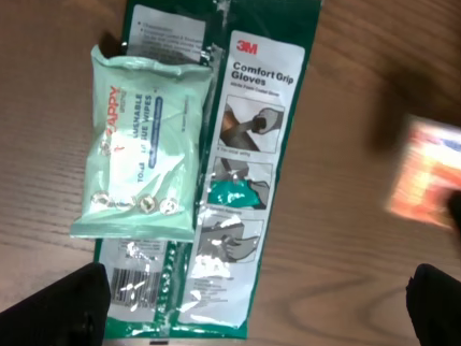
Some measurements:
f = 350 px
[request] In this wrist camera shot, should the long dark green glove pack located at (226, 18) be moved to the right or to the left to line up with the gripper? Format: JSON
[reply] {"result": "right"}
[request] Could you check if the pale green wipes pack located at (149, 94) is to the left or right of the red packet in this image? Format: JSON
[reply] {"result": "left"}
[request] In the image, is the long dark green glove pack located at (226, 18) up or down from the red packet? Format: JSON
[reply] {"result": "up"}
